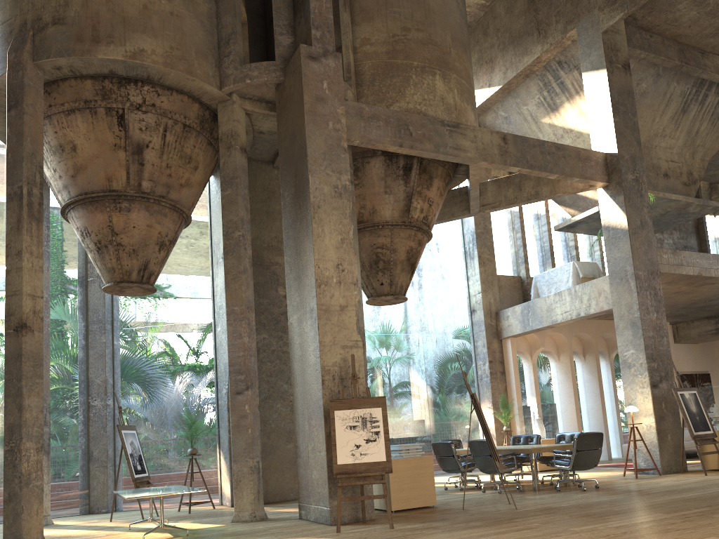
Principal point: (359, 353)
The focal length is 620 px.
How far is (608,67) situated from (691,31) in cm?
294

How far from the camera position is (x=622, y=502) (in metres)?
7.89

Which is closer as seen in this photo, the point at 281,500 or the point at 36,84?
the point at 36,84

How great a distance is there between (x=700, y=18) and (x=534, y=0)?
353 centimetres

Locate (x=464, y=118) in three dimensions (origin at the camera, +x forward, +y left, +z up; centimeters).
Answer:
(1112, -189, 423)

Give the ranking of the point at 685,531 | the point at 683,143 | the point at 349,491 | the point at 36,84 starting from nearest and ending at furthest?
1. the point at 685,531
2. the point at 349,491
3. the point at 36,84
4. the point at 683,143

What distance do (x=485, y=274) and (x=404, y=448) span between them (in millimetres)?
18112

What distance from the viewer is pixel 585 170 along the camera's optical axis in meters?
12.0

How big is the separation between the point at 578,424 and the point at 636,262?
5738 millimetres

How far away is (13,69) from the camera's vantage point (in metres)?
8.21

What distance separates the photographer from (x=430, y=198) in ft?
37.9

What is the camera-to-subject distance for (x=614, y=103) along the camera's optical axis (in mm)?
12261

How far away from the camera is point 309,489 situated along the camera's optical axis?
27.0 feet

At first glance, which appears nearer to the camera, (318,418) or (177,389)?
(318,418)

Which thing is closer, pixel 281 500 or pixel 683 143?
pixel 281 500

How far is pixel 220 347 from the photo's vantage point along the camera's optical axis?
11.6 m

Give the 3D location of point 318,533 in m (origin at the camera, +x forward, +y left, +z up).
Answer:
(7.11, 0.47, -2.08)

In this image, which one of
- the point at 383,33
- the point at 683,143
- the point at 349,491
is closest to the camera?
the point at 349,491

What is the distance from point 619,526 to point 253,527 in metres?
4.42

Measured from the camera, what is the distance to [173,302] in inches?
2355

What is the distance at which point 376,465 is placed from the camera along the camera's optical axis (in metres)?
7.26

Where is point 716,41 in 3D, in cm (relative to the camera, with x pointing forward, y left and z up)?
(1395, -807, 705)

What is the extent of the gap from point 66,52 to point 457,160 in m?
6.16
